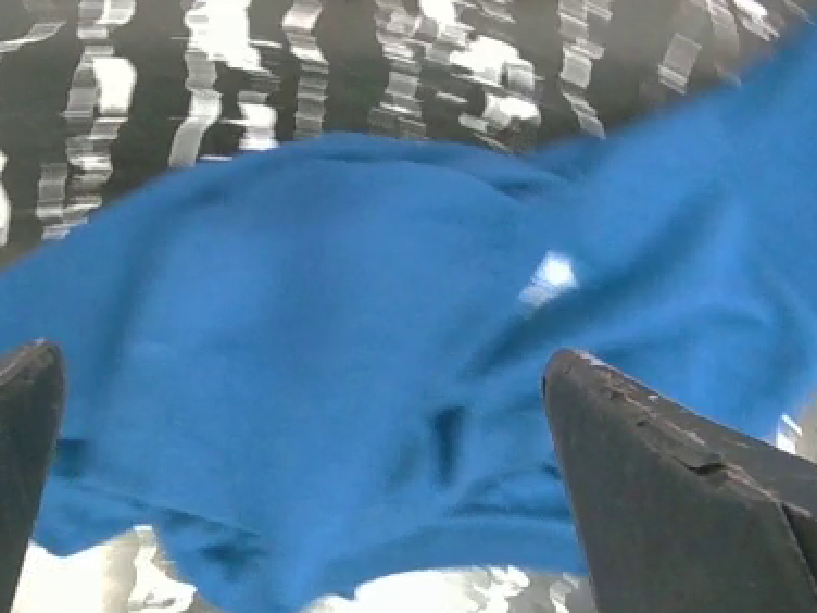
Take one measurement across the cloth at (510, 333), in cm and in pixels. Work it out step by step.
Actual size ~ 20.2 cm
Edge pixels: (457, 146), (579, 570)
Size in the image = sqrt((579 - 457)**2 + (570 - 146)**2) = 441 px
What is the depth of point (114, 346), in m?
0.343
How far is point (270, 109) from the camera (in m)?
0.404
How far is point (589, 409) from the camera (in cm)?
13.1
